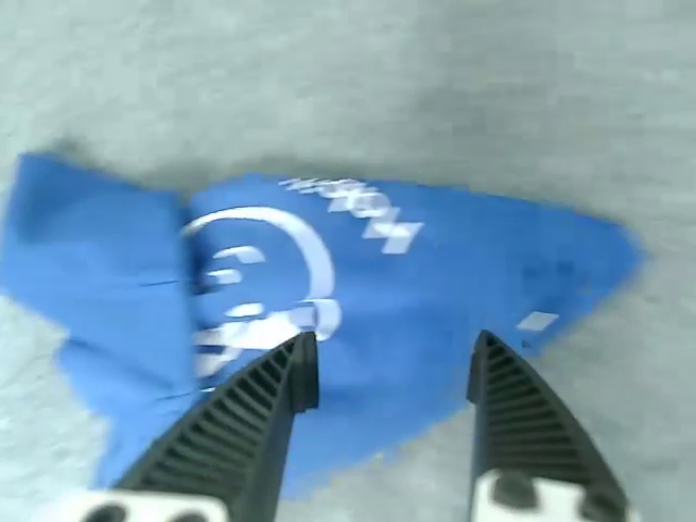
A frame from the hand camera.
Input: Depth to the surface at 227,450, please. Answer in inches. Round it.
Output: ~3 in
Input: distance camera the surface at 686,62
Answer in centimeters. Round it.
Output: ~25 cm
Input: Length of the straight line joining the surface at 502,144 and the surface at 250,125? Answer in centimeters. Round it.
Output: ~14 cm
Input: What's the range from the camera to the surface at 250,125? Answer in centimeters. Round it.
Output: ~27 cm
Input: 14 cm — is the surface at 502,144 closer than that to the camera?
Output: Nope
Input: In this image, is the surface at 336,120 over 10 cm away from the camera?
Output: Yep
